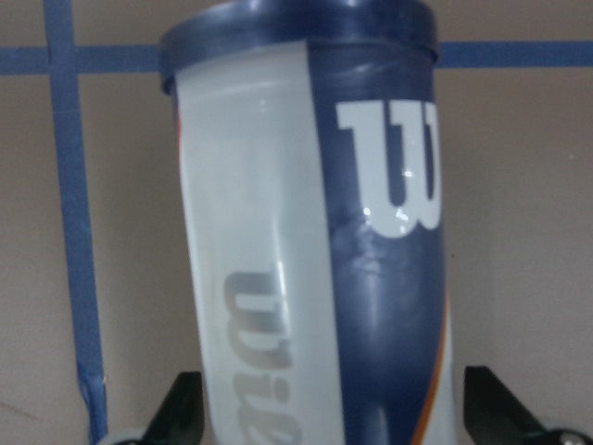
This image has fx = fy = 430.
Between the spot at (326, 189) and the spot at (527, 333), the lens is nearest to the spot at (326, 189).
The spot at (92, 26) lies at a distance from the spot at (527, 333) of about 8 inches.
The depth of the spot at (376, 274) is 4 inches.
